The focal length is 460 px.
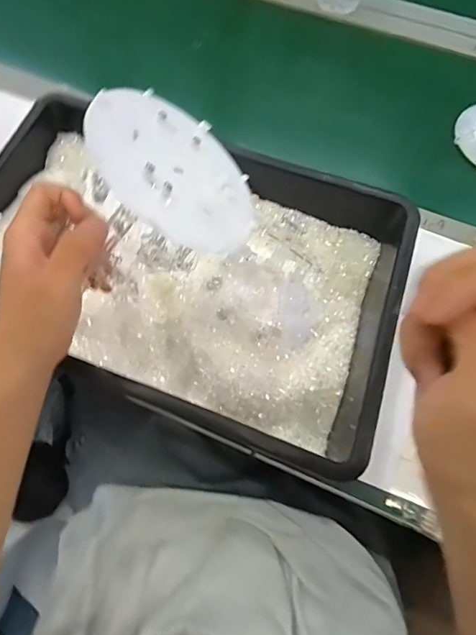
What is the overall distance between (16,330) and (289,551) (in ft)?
1.163

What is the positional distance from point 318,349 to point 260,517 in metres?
0.185

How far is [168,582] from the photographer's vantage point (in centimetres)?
44.1

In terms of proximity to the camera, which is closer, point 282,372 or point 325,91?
point 282,372

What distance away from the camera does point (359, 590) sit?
49.1cm

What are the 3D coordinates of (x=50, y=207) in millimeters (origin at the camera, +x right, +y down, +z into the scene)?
(-129, -76, 300)

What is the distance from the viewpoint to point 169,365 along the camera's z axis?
0.445 m

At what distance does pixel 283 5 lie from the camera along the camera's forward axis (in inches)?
28.72

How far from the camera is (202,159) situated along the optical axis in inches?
12.46

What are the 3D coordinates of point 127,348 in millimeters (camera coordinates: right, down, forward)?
(-108, 28, 441)

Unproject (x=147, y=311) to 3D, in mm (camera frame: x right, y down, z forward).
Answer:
(-91, -7, 451)

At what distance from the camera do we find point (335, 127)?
2.895 ft

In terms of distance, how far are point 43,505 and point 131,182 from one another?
706 millimetres

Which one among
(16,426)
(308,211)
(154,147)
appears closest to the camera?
(154,147)

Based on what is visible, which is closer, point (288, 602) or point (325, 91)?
point (288, 602)

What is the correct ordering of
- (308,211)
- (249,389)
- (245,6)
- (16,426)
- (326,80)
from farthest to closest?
(326,80) > (245,6) > (308,211) > (249,389) > (16,426)

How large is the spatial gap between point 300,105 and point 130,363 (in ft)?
2.190

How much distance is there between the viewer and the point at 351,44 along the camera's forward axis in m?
0.791

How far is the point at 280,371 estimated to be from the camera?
45.1cm

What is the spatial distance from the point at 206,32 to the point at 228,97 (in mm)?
123

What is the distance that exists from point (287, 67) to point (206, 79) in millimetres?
152

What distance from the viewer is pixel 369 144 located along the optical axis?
0.878m

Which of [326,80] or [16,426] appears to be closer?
[16,426]
